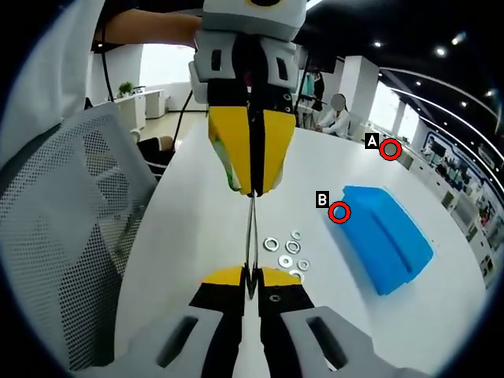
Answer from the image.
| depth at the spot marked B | 0.233 m |
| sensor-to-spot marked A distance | 2.192 m |
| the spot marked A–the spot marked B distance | 3.172 m |
